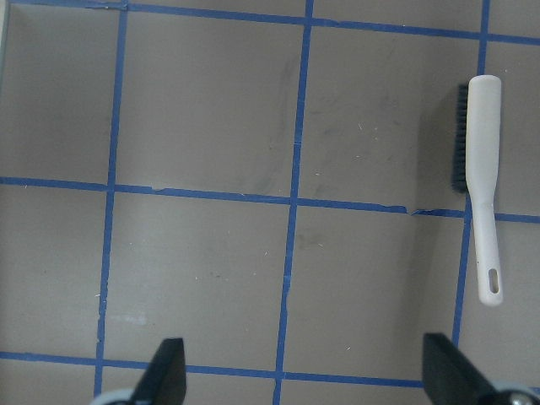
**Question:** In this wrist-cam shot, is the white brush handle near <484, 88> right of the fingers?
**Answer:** Yes.

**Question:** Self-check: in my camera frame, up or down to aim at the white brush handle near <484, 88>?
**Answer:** Up.

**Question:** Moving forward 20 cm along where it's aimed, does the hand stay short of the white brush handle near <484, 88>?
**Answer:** Yes.

